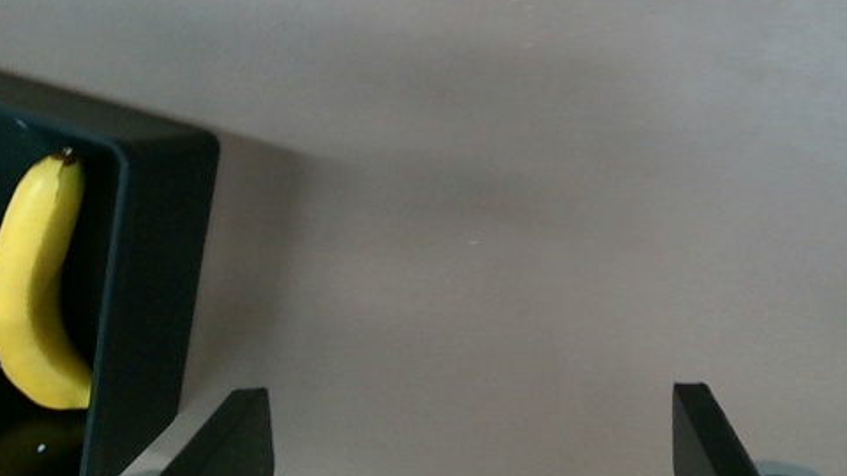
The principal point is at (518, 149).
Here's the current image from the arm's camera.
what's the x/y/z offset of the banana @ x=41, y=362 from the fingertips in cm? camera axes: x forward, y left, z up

(29.5, 31.3, -8.5)

